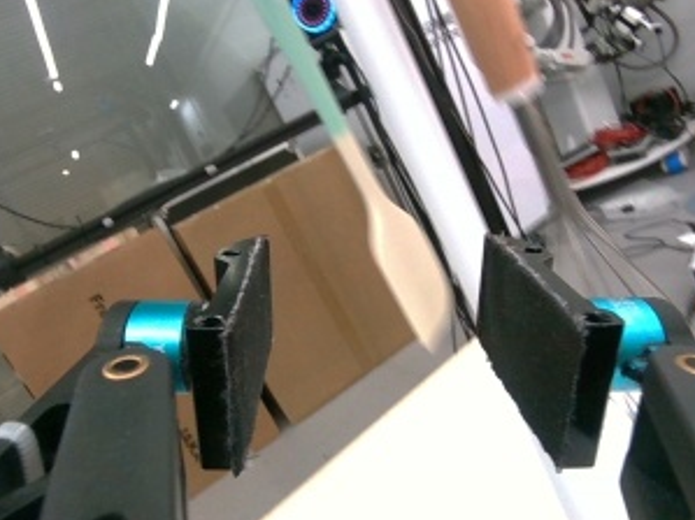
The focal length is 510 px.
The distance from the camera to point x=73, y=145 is 2.3 m.
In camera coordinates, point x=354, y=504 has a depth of 0.5 m.
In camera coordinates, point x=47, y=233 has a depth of 2.2 m.
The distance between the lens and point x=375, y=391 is 2.0 m.
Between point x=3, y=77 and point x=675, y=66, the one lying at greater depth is point x=675, y=66.
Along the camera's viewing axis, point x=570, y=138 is 2.9 m out.
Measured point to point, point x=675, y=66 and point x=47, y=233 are 3.4 m apart.
